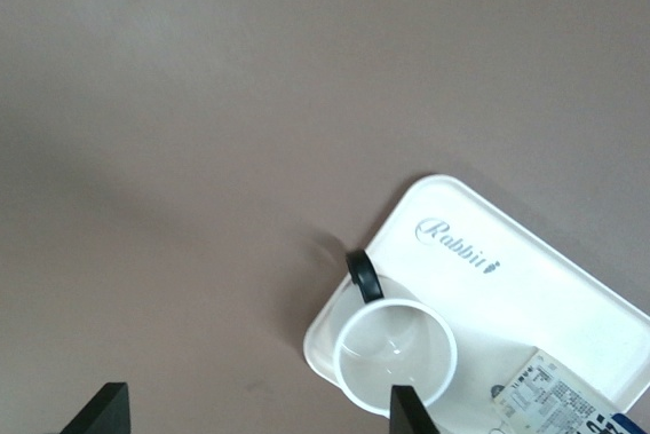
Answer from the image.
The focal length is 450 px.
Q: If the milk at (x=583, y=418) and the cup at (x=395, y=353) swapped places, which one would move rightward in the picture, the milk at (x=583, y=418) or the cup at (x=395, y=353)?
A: The cup.
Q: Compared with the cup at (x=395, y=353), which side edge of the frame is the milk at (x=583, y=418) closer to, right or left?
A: Right.
